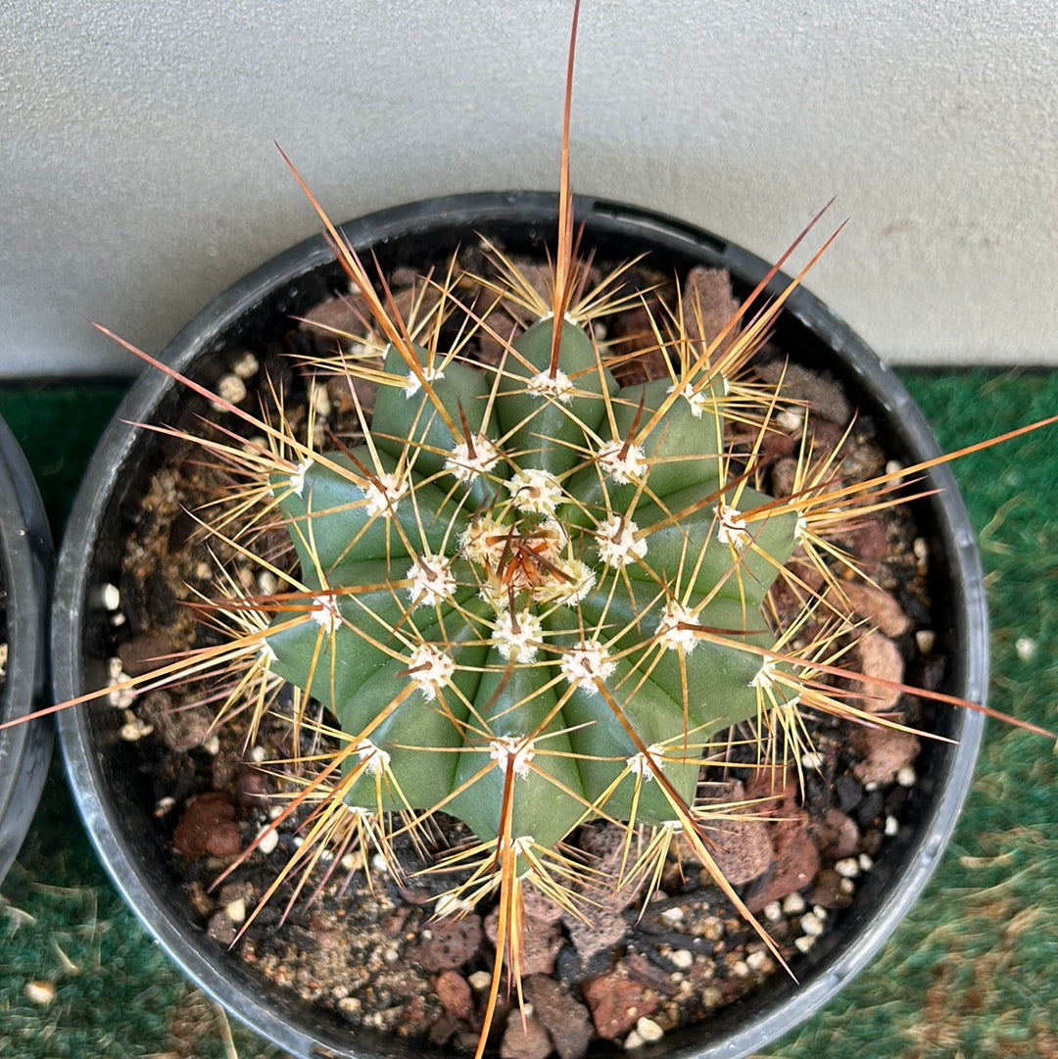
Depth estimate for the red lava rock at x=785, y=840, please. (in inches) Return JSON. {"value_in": 11.2}
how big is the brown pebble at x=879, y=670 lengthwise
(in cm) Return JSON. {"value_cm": 1.4}
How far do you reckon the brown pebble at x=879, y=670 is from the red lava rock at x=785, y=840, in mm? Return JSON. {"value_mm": 34}
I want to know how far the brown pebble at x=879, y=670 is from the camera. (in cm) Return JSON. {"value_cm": 28.4}
